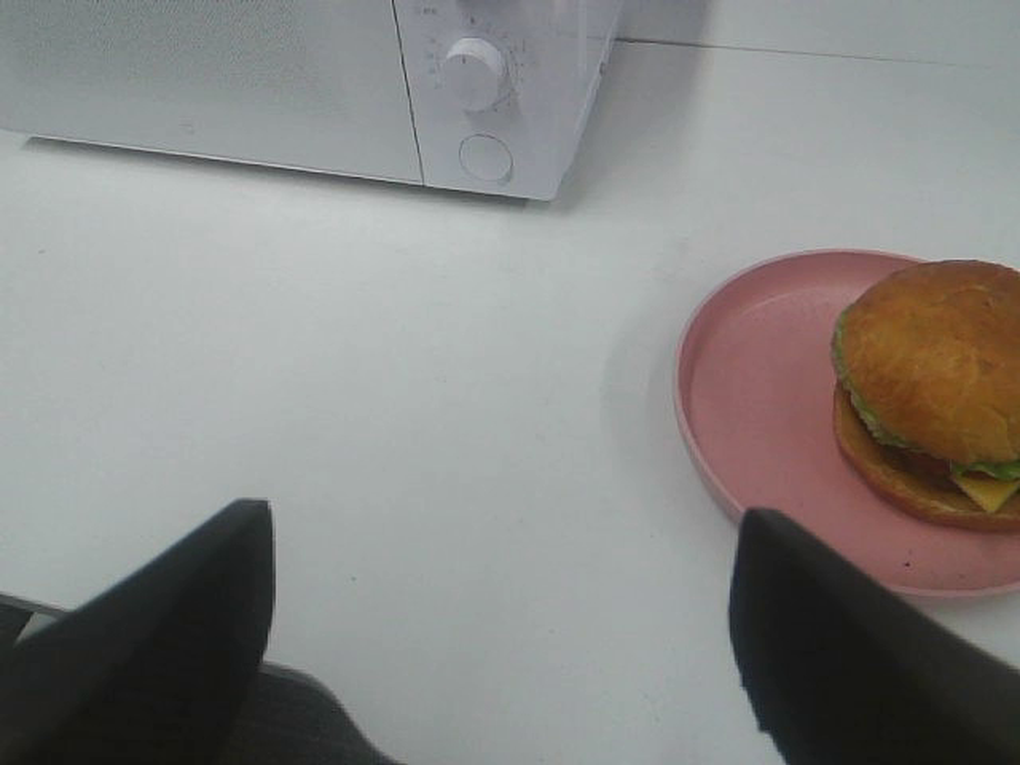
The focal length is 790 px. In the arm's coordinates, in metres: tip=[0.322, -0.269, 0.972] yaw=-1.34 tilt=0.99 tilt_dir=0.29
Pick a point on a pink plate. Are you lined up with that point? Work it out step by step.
Pink plate: at (749, 399)
Going straight down, the gripper lands: below the image
Gap right in the image ≈ 0.113 m
Gap up in the image ≈ 0.183 m
Image right, in the arm's axes = (cos(yaw), sin(yaw)) = (cos(-1.34), sin(-1.34)) = (0.229, -0.973)
Image up, in the arm's axes = (-sin(yaw), cos(yaw)) = (0.973, 0.229)
Move = gap right * image right + gap up * image up = 0.113 * (0.229, -0.973) + 0.183 * (0.973, 0.229) = (0.204, -0.068) m
New position = tip + move = (0.322, -0.269) + (0.204, -0.068) = (0.526, -0.337) m
Length of the move = sqrt(0.204^2 + (-0.068)^2) = 0.215 m
Lined up (within 0.02 m)? 0.215 >= 0.02, so no
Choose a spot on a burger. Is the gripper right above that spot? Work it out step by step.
Burger: at (931, 392)
Going straight down, the gripper lands: below the image
Gap right in the image ≈ 0.157 m
Gap up in the image ≈ 0.127 m
Image right, in the arm's axes = (cos(yaw), sin(yaw)) = (cos(-1.34), sin(-1.34)) = (0.229, -0.973)
Image up, in the arm's axes = (-sin(yaw), cos(yaw)) = (0.973, 0.229)
Move = gap right * image right + gap up * image up = 0.157 * (0.229, -0.973) + 0.127 * (0.973, 0.229) = (0.160, -0.124) m
New position = tip + move = (0.322, -0.269) + (0.160, -0.124) = (0.482, -0.393) m
Length of the move = sqrt(0.160^2 + (-0.124)^2) = 0.202 m
Lined up (within 0.02 m)? 0.202 >= 0.02, so no
